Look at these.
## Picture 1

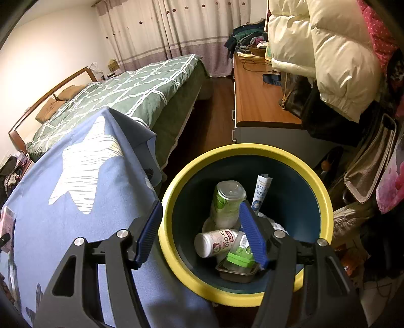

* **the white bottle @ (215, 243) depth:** 9.1 in
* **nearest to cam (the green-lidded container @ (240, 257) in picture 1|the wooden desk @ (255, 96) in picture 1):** the green-lidded container
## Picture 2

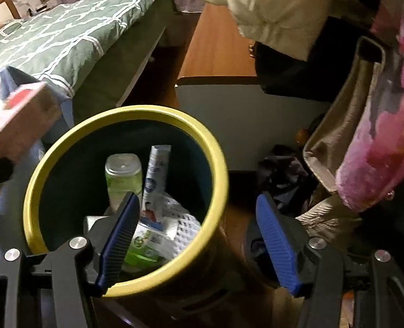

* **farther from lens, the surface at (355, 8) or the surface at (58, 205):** the surface at (58, 205)
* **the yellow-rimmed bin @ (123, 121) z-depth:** 11.7 in
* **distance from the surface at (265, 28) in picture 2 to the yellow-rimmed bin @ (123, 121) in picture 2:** 8.3 in
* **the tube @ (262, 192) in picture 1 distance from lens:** 9.5 in
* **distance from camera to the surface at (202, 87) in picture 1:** 77.4 in
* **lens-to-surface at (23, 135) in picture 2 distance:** 6.2 in
